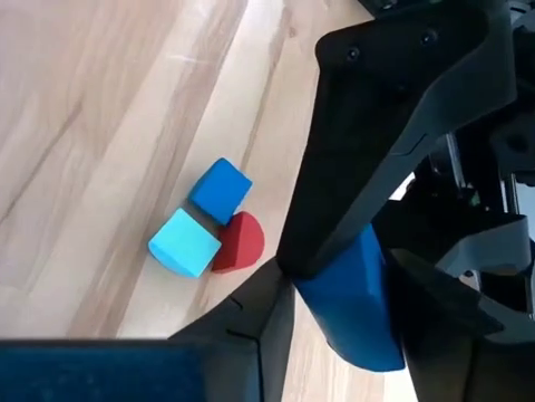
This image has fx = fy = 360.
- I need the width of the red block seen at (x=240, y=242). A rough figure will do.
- It's about 3 centimetres across.
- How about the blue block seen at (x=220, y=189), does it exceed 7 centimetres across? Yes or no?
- No
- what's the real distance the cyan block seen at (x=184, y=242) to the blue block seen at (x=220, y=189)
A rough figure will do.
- About 4 centimetres.
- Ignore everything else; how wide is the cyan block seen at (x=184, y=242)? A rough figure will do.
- Roughly 4 centimetres.
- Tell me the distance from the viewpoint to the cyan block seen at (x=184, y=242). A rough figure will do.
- That's 22 centimetres.
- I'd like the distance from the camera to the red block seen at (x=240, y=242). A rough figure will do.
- The camera is 24 centimetres from the red block seen at (x=240, y=242).
